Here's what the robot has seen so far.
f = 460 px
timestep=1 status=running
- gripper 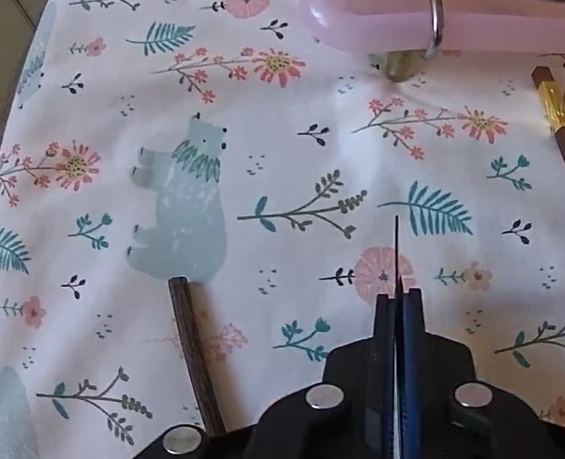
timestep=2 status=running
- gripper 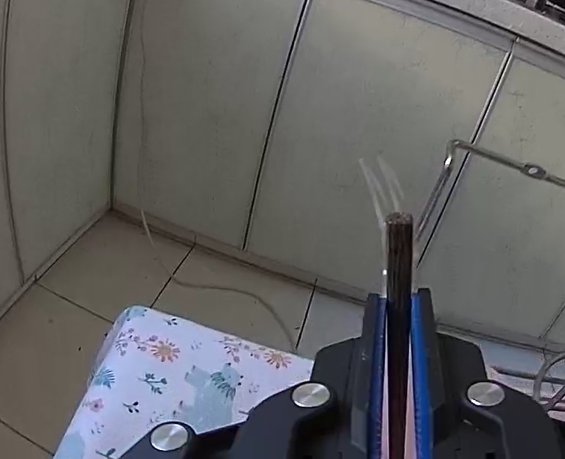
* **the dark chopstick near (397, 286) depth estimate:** 12 cm
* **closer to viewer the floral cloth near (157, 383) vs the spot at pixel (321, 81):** The floral cloth near (157, 383)
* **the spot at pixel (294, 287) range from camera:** 114 cm
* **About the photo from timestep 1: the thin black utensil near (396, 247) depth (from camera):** 16 cm
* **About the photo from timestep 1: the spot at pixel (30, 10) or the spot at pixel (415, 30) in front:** The spot at pixel (415, 30)
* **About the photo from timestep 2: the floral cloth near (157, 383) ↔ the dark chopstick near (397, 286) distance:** 23 cm
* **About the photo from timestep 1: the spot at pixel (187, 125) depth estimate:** 18 cm
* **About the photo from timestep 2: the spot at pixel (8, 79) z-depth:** 62 cm
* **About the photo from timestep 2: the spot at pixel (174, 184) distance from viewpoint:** 107 cm
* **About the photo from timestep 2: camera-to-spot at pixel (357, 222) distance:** 99 cm
